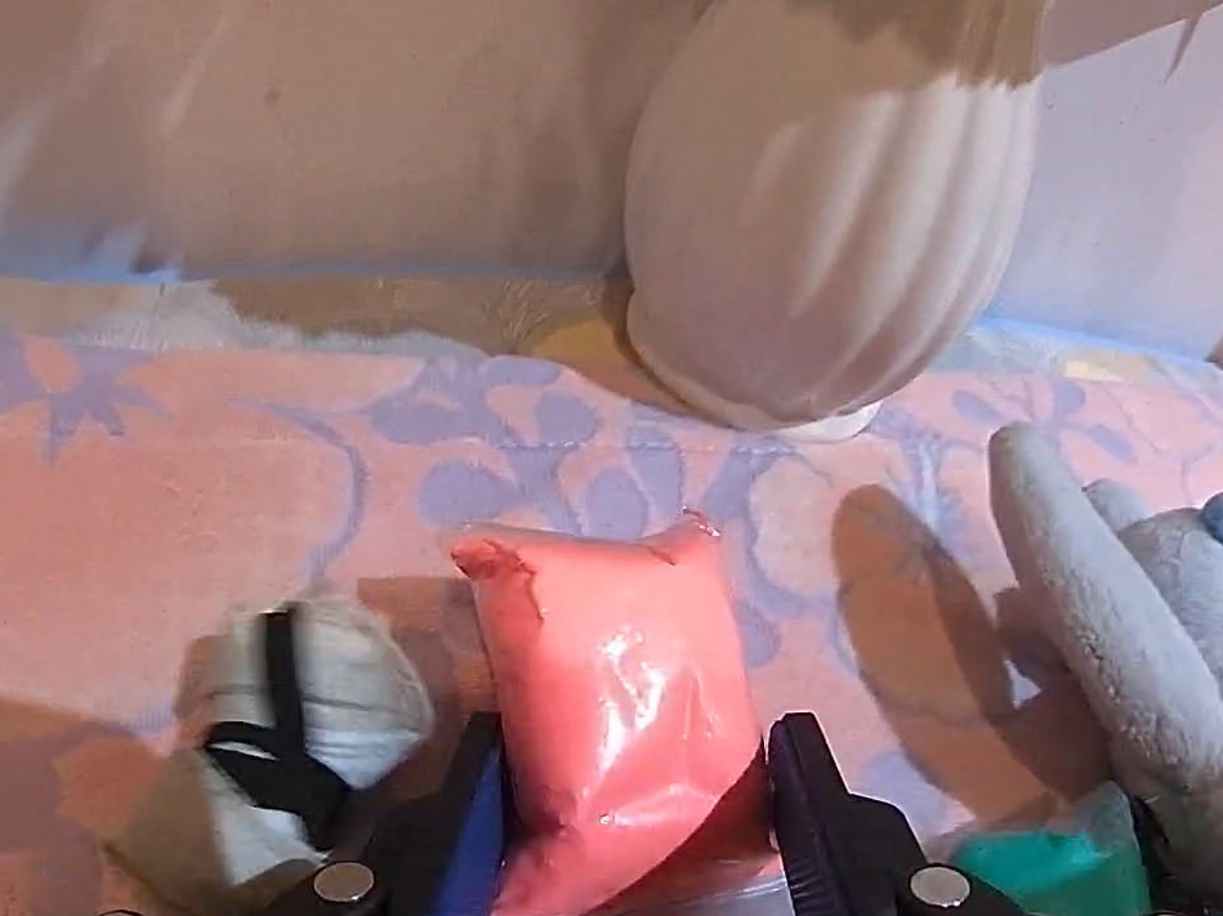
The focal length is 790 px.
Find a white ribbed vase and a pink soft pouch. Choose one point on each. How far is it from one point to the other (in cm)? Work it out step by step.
White ribbed vase: at (828, 184), depth ≈ 13.4 cm
Pink soft pouch: at (614, 644), depth ≈ 11.1 cm
Gap across the image ≈ 8.9 cm
Depth gap = 13.4 - 11.1 = 2.3 cm
Distance = √(gap across the image² + depth gap²) = √(8.9² + 2.3²) = 9.2 cm
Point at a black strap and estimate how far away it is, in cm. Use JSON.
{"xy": [269, 765], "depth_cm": 9.4}
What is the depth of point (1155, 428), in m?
0.240
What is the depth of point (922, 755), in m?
0.144
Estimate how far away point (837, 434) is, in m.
0.191
